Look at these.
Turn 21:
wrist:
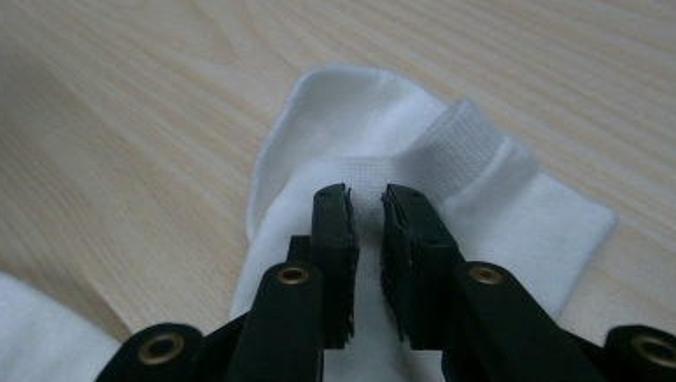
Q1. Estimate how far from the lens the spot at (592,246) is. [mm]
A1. 114 mm

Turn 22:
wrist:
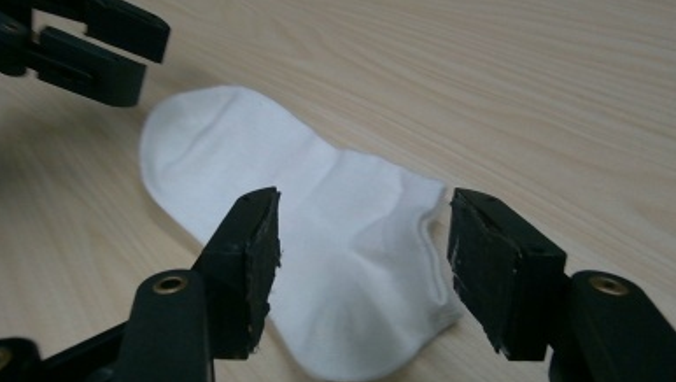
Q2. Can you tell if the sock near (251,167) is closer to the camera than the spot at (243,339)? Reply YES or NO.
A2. NO

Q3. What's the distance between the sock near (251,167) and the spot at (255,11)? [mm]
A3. 178 mm

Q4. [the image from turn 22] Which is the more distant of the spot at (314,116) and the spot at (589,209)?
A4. The spot at (314,116)

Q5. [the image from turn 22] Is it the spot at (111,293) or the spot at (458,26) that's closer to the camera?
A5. The spot at (111,293)

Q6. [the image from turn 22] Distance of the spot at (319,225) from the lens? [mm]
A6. 170 mm

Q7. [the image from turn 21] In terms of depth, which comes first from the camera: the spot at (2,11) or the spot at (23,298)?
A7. The spot at (23,298)

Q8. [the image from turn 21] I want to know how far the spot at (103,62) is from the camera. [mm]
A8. 155 mm

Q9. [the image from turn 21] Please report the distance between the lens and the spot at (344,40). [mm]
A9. 153 mm

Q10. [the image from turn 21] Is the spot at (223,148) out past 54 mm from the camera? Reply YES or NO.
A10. YES

